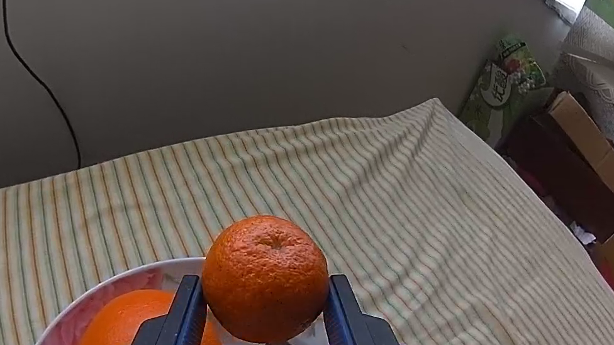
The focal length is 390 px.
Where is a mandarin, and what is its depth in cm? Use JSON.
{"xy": [263, 269], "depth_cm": 10.1}
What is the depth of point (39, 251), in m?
0.210
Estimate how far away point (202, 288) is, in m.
0.111
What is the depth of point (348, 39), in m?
0.492
